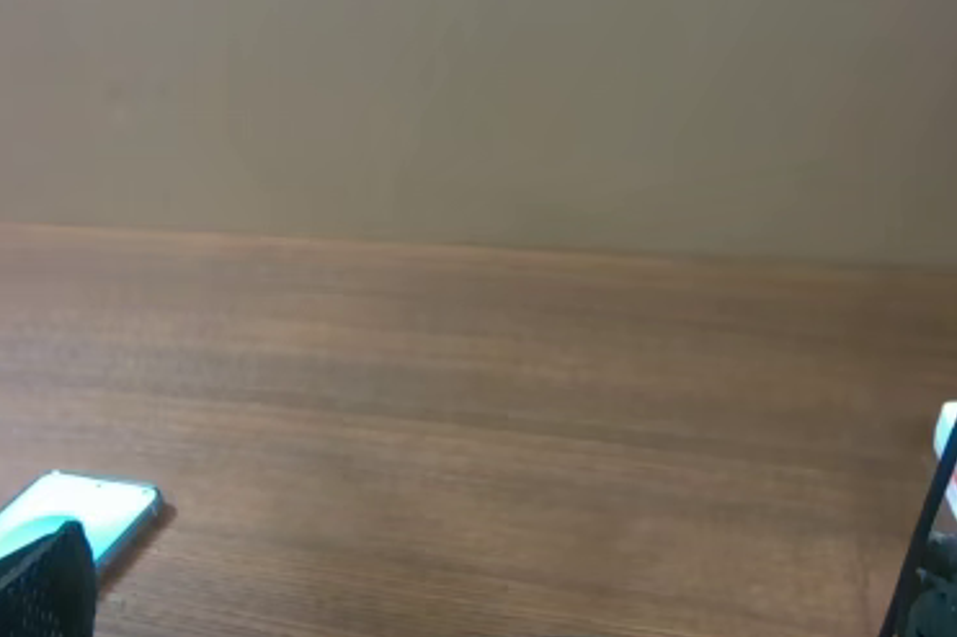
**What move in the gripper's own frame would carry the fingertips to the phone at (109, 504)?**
left by 18.1 cm, down by 18.5 cm and forward by 23.0 cm

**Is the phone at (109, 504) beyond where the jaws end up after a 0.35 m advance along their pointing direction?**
no

